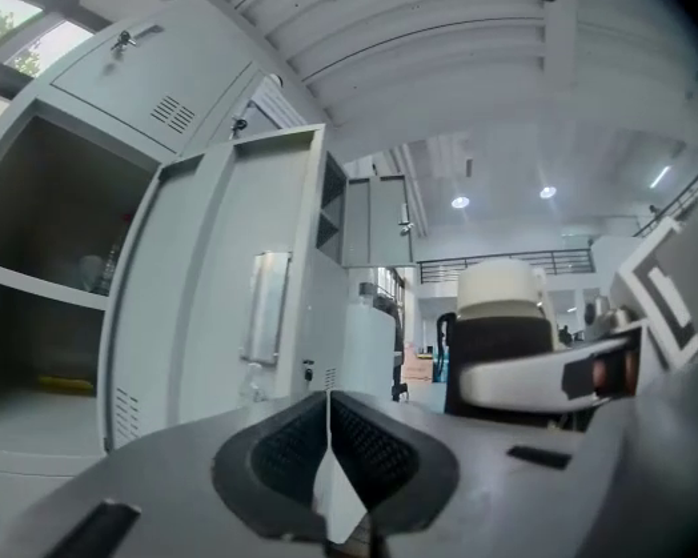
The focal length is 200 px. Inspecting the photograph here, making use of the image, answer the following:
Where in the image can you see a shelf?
(36, 284)

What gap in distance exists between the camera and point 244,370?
0.418ft

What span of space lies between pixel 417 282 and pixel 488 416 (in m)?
5.984

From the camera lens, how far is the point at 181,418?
0.380 feet

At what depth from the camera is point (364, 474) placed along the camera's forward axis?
69mm

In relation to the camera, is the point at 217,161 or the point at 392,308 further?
the point at 392,308

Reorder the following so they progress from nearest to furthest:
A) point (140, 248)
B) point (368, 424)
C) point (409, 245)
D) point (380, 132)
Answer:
point (368, 424)
point (140, 248)
point (409, 245)
point (380, 132)

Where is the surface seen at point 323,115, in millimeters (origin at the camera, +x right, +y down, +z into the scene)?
(-181, -1362, 1405)

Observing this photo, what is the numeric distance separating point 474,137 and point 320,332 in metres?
4.693

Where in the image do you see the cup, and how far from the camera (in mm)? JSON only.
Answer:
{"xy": [498, 314], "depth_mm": 124}

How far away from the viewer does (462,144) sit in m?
3.452

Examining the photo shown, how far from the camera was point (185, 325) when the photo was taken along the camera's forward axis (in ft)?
0.464

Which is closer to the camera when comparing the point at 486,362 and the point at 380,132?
the point at 486,362

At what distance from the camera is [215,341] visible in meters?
0.138

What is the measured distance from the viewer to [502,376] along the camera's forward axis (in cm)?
9.0

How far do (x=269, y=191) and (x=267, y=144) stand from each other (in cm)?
7.3

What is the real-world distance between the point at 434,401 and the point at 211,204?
333.9 centimetres

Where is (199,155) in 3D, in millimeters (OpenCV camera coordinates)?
(-190, -167, 198)

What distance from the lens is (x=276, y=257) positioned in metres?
0.152
